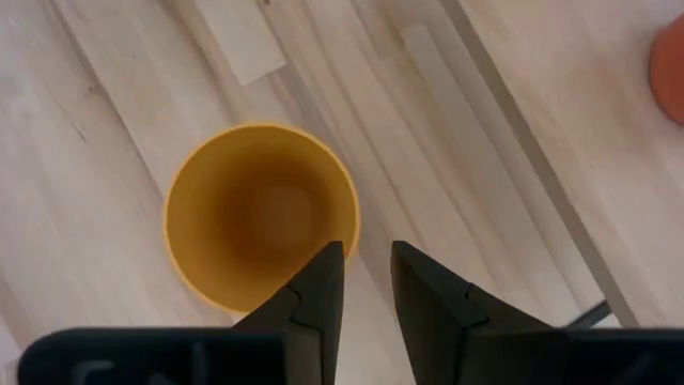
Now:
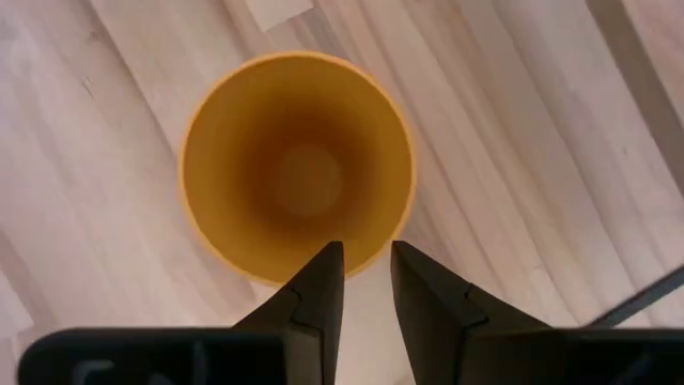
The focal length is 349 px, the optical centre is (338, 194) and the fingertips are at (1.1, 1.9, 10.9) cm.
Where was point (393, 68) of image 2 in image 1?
[358, 116]
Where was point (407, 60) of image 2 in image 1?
[370, 109]
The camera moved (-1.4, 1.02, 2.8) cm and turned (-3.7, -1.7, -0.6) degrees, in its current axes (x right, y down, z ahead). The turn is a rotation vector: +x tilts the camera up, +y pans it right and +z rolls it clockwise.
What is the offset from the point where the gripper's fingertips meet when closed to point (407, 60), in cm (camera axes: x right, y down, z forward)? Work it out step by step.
Match in image 1: (370, 109)
Lens distortion: small
With the camera's turn undone = (370, 109) rotated by (3.7, 1.7, 0.6) degrees = (382, 85)
Parallax in x = 382 - 407 = -25 px
Pixels from centre = 382 - 338 = 44 px
Depth = (focal length * move right - pixels from centre * move ahead) / parallax = (349 * (-1.4) - 44 * 2.8) / (-25) = (-488.6 - 123.2) / (-25) = -611.8 / (-25) = 24.5 cm
Right of the camera = (x - centre x) * depth / focal length = (407 - 338) * 24.5 / 349 = 4.8 cm
Down from the camera = (y - centre y) * depth / focal length = (60 - 194) * 24.5 / 349 = -9.4 cm
From the fingertips = (right, down, depth) - fingertips = (4.8, -9.4, 24.5) - (1.1, 1.9, 10.9) = (3.7, -11.3, 13.6) cm
Would the fingertips close on that exact spot? no
